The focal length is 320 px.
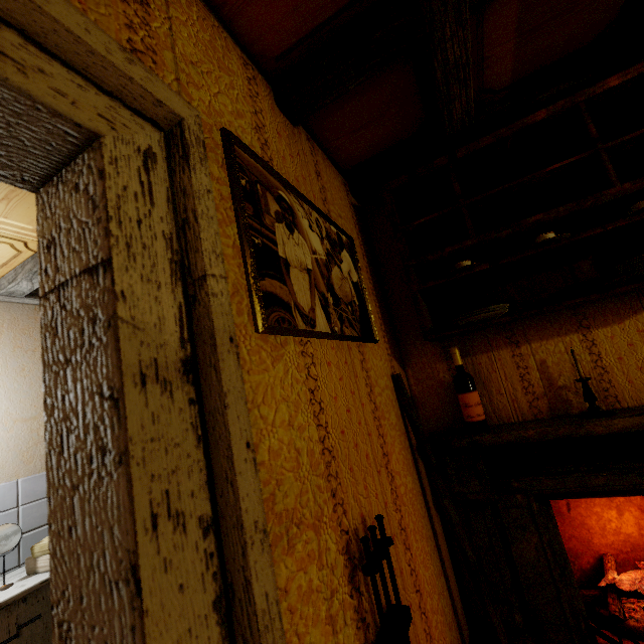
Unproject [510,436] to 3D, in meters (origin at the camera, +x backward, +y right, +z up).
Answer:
(-1.58, 0.93, -0.56)

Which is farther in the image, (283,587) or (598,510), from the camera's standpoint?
(598,510)

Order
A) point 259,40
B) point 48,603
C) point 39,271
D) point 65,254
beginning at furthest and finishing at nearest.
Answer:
point 48,603, point 259,40, point 39,271, point 65,254

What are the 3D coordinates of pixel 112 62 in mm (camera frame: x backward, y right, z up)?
(-561, -366, 451)

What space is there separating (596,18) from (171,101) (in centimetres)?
189

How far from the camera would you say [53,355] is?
556mm

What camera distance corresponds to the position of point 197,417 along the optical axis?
561mm

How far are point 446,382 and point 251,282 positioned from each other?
154 cm

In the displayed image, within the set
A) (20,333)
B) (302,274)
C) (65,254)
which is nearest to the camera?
(65,254)

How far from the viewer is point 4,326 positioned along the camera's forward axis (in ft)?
8.09

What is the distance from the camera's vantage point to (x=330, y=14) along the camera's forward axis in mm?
1170

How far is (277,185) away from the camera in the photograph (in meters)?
1.13

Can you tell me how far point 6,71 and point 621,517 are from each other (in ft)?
10.0

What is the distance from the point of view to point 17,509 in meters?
2.25

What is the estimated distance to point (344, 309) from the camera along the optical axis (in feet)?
4.53

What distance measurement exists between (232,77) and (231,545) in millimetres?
1307

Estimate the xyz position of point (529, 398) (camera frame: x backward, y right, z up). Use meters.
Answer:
(-1.75, 1.13, -0.42)

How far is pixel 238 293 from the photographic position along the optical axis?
0.78m

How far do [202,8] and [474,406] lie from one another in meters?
2.01

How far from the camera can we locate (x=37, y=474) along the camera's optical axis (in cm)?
240

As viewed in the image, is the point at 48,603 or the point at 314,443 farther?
the point at 48,603

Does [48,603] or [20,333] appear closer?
[48,603]

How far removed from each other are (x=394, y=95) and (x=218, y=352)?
1.61 metres
